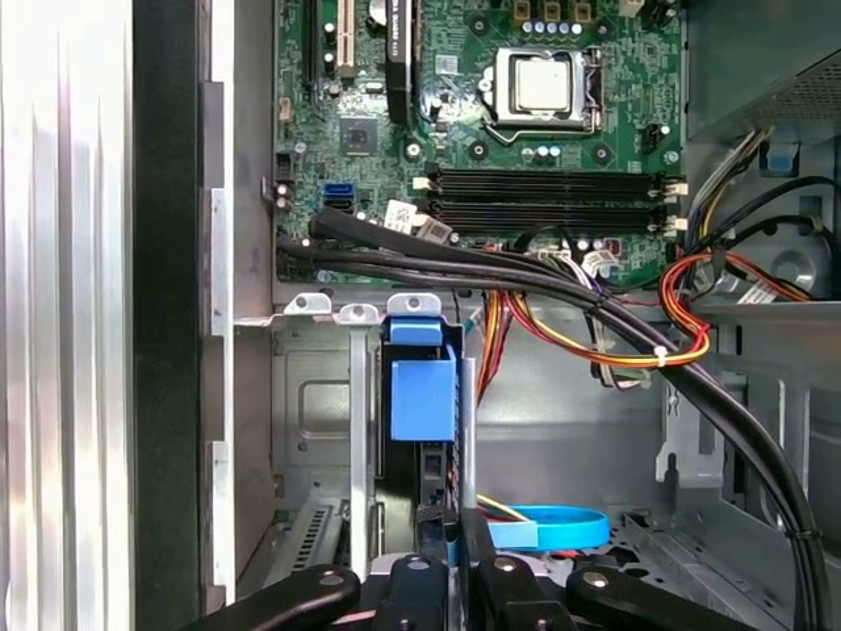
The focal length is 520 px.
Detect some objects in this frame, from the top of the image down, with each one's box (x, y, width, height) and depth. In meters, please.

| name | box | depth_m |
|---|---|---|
| green motherboard | [275, 0, 407, 284] | 0.305 |
| black RAM slot | [427, 164, 241, 38] | 0.300 |
| black RAM slot | [428, 200, 237, 35] | 0.301 |
| black cable bundle | [279, 209, 554, 422] | 0.238 |
| red and yellow wire | [480, 252, 329, 141] | 0.254 |

